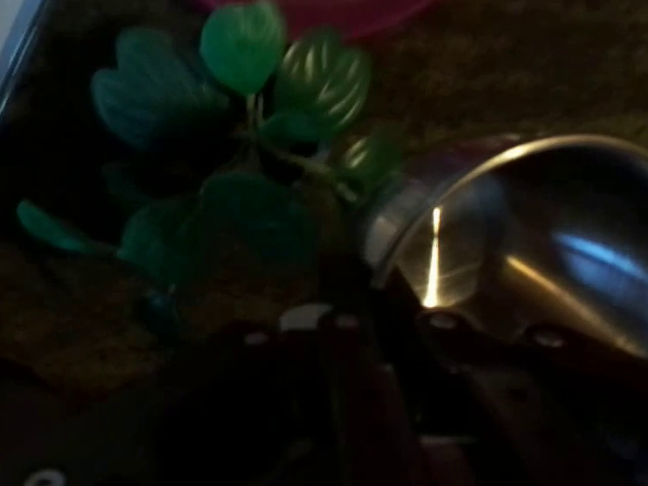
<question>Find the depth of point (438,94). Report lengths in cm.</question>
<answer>~40.4 centimetres</answer>
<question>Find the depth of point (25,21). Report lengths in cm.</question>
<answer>~33.5 centimetres</answer>
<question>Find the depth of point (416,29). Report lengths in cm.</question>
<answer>~37.3 centimetres</answer>
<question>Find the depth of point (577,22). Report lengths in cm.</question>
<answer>~39.4 centimetres</answer>
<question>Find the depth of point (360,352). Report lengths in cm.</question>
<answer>~11.6 centimetres</answer>
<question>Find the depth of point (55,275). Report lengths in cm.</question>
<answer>~43.0 centimetres</answer>
